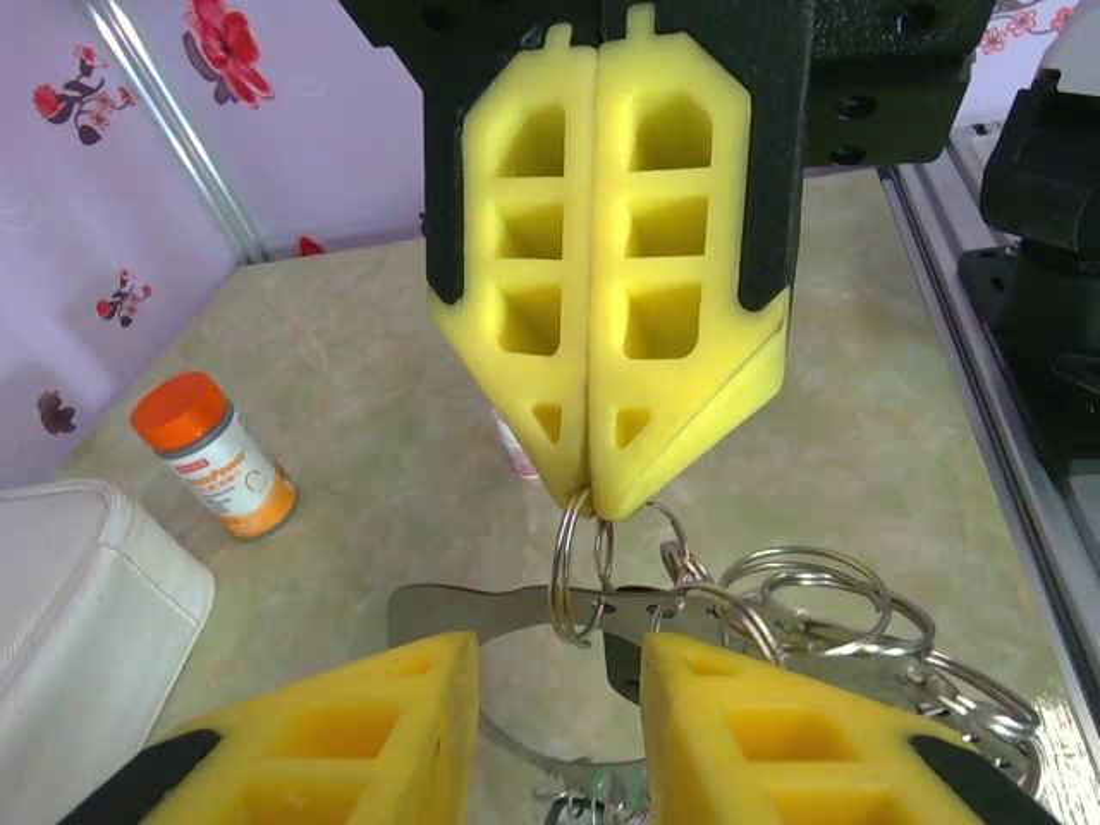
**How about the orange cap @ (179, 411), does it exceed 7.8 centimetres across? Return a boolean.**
false

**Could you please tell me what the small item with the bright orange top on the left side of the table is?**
It is a small bottle with a white and orange label.

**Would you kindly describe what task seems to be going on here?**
Two robot grippers seem to be handling a bunch of linked metal rings above a table.

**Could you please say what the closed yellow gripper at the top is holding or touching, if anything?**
It is holding thin metal rings at its tip.

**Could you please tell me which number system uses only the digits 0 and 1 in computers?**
The binary system

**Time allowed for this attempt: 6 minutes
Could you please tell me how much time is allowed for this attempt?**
The time allowed for this attempt is 6 minutes.

